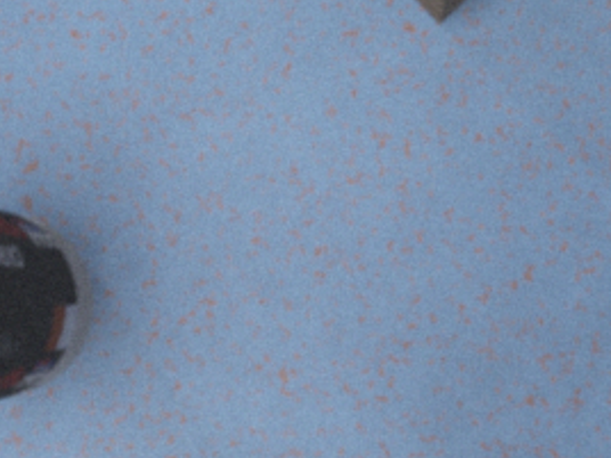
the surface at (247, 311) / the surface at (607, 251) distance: 10.6cm
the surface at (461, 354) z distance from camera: 28.5cm
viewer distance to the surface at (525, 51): 29.0cm
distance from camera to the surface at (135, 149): 29.8cm
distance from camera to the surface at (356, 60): 29.4cm
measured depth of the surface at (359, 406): 28.7cm
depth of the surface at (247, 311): 29.1cm
